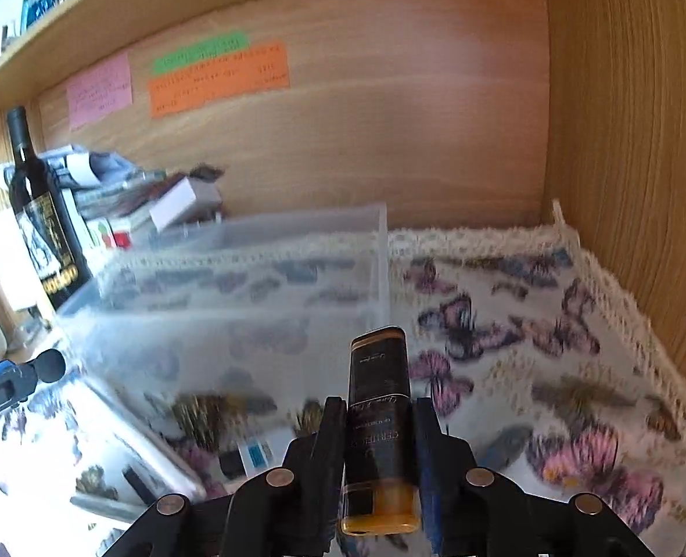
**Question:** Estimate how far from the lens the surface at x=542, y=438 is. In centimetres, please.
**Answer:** Around 14.7 centimetres.

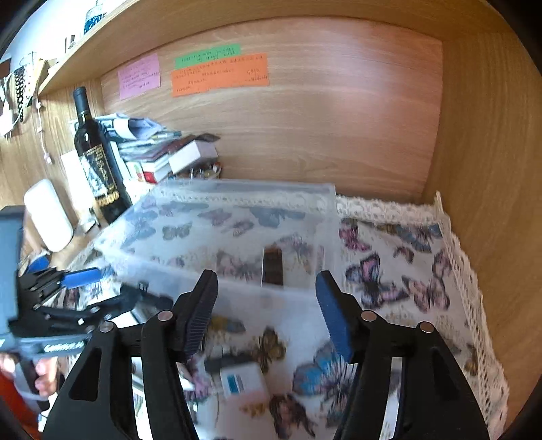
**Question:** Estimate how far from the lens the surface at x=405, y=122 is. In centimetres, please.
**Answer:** Around 27.2 centimetres.

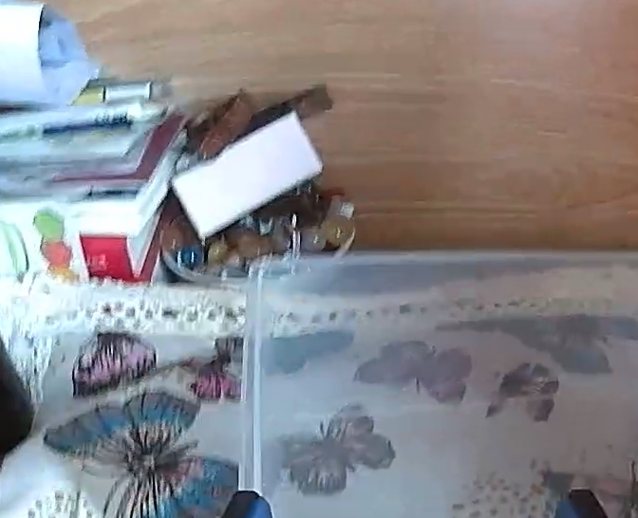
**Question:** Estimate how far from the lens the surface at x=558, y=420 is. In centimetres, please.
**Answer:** Around 24.7 centimetres.

